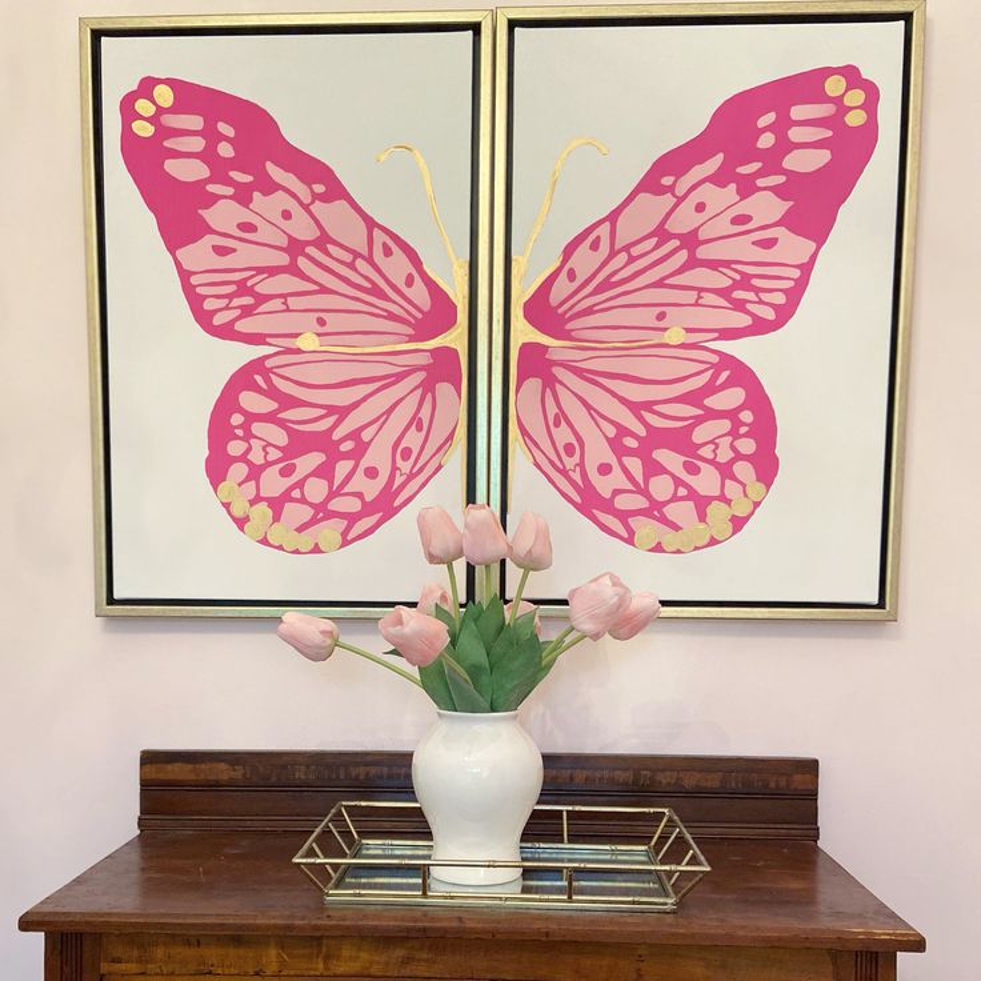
**Question:** teleop here, will the framed painting at (284, 305) fit between the pads at 0.7 m open? Answer yes or no.
**Answer:** yes

**Question:** how long the wooden console table in real life
Report lengths in metres.
**Answer:** 0.96

**Question:** In the real world, how wide is the white ceramic vase (metres)?
**Answer:** 0.14

**Question:** Please tell me the depth of the framed painting at (284, 305) as seen from the camera. Report lengths in metres.
**Answer:** 1.92

